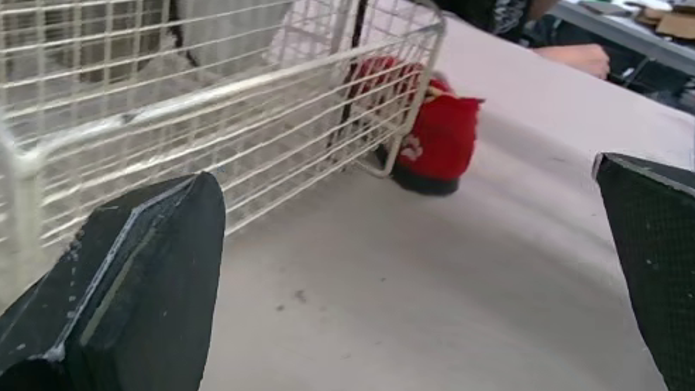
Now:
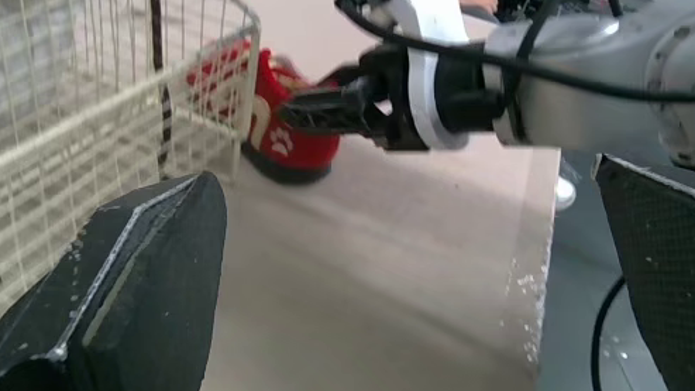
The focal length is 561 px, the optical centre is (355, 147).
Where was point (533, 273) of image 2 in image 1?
hidden
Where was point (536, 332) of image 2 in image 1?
hidden
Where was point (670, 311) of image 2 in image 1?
on the gripper
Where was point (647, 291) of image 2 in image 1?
on the gripper
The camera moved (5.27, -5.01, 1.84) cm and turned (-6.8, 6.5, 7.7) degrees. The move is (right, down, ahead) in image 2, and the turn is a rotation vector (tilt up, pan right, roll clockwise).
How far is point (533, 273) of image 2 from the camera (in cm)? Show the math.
Match in image 1: hidden, so can't triangulate
Depth by eye: about 33.6 cm
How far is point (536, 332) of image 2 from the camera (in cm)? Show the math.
Match in image 1: hidden, so can't triangulate
Depth by eye: about 29.7 cm
